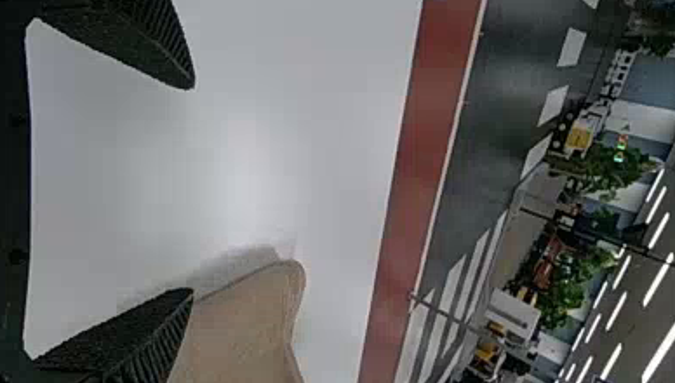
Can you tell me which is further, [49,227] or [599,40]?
[599,40]

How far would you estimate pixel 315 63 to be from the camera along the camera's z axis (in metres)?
0.358

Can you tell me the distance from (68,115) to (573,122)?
9.239 metres

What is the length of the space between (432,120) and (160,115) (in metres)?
2.549

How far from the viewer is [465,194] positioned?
4.016 metres

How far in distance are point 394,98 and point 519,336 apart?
26.503 ft

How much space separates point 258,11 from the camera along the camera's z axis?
0.964 ft

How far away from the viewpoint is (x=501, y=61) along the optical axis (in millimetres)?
3473

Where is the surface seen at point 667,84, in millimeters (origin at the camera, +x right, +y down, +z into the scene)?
(10605, -3444, 11709)

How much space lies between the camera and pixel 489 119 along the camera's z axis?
3801 mm

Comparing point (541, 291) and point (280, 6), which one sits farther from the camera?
point (541, 291)

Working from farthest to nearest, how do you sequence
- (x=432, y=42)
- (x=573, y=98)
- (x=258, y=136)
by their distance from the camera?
(x=573, y=98)
(x=432, y=42)
(x=258, y=136)

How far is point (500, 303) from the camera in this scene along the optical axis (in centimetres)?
723.9

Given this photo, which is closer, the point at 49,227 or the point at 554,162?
the point at 49,227

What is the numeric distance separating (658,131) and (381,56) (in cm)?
1588.9

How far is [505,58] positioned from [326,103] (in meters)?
3.722

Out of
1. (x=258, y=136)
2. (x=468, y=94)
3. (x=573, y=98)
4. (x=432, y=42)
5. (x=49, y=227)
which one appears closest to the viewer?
(x=49, y=227)

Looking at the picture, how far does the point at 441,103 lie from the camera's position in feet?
8.785

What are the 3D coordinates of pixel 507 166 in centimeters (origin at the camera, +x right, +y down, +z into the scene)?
(241.3, -35.9, 528.2)

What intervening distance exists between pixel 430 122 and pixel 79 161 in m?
2.577

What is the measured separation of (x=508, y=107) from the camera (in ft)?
13.873

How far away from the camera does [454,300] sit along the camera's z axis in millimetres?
5506

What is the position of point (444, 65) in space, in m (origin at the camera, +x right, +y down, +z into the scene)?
(0.723, -0.851, 2.510)
